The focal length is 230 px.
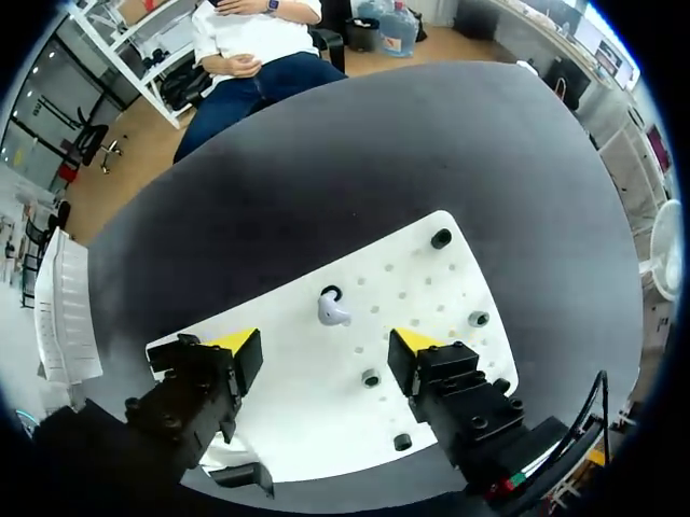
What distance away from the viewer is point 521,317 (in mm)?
127

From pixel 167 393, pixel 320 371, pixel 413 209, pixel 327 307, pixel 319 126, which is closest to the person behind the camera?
pixel 167 393

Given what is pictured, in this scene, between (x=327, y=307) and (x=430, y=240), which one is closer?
(x=327, y=307)

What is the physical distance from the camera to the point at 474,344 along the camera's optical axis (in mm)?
125

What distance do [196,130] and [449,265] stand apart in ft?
2.383

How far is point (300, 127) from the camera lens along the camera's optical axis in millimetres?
191

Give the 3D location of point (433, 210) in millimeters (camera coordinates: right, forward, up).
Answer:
(75, 156, 30)

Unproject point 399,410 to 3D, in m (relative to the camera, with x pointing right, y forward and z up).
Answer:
(0.045, 0.122, -0.108)

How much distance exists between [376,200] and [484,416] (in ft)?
0.489

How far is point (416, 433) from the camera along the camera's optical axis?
4.52 inches

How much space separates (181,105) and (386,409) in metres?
1.917

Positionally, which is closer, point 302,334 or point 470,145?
point 302,334

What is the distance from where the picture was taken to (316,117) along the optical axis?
0.629 ft

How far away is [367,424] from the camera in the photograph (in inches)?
4.80

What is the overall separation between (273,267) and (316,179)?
0.250 ft

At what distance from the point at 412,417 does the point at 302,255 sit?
141mm

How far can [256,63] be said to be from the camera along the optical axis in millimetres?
490

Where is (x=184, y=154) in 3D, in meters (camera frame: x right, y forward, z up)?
(-0.433, 0.524, 0.284)

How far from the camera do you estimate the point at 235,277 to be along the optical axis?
0.165 metres

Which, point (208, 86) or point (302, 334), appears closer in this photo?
point (302, 334)

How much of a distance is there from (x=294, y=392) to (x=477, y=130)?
27.4 cm

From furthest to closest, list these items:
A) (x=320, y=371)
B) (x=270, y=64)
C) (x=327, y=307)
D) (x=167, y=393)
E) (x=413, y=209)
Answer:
1. (x=270, y=64)
2. (x=413, y=209)
3. (x=320, y=371)
4. (x=327, y=307)
5. (x=167, y=393)

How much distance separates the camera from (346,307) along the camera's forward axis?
14.3cm
